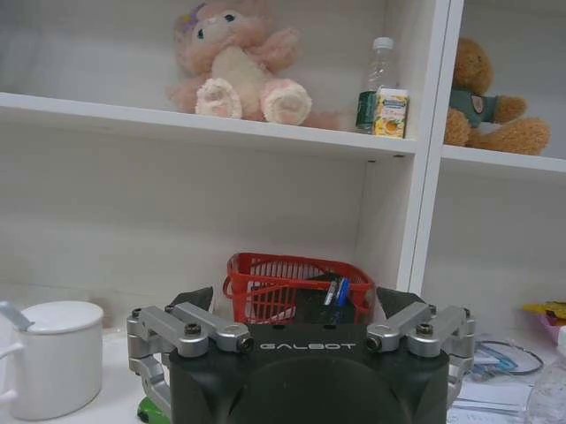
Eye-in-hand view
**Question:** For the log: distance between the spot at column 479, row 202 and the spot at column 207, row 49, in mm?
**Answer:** 633 millimeters

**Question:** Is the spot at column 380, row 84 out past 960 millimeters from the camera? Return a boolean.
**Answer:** False

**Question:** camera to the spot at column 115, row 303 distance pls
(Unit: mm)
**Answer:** 673 millimeters

